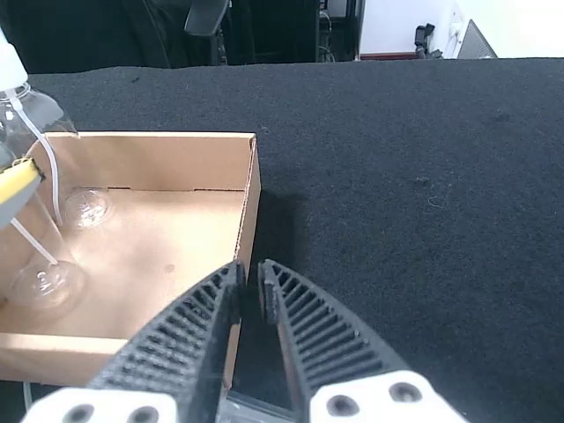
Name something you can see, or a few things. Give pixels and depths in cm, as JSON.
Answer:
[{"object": "box floor", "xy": [150, 247], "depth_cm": 26.1}]

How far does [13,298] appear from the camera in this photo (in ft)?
0.786

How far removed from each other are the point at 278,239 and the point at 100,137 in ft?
0.434

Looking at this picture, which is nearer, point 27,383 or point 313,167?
point 27,383

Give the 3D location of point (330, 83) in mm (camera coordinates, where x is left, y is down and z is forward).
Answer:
(-49, -112, 367)

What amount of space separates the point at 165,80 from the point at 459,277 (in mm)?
310

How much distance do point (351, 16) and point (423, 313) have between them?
165.0cm

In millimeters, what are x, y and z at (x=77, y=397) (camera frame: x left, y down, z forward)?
(38, 36, 76)

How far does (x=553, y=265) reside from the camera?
0.233 metres

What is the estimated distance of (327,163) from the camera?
0.981 ft

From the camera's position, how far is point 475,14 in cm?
105.6

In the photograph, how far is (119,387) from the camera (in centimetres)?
8.4

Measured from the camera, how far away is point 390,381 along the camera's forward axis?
81mm

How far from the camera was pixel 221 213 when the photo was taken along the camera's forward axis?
0.274 meters

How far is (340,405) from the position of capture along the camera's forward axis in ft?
0.253

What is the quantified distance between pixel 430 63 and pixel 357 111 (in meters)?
0.103

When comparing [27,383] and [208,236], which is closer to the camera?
[27,383]

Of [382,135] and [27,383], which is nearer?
[27,383]
